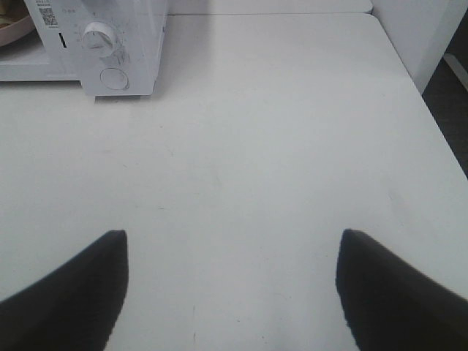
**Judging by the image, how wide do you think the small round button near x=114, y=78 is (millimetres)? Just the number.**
35

